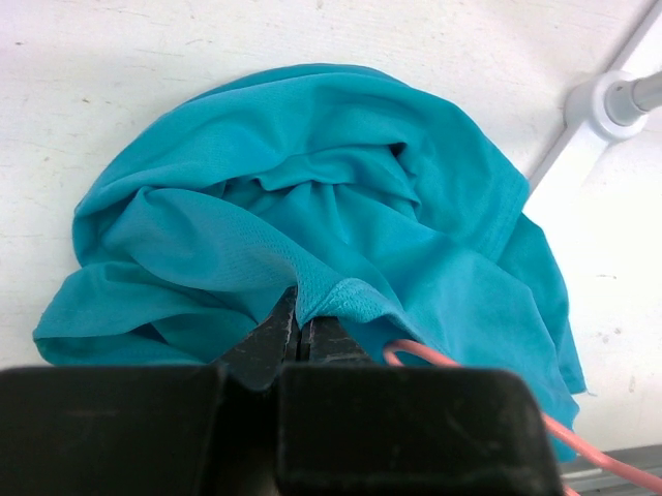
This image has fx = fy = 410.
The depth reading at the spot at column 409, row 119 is 27 cm.
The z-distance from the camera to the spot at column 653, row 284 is 37 cm.
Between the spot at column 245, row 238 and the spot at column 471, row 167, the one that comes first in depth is the spot at column 245, row 238.
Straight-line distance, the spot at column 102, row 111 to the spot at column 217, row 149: 9 cm.
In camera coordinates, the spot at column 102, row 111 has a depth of 25 cm.
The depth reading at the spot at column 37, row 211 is 24 cm.
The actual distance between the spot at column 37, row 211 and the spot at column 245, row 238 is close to 16 cm.
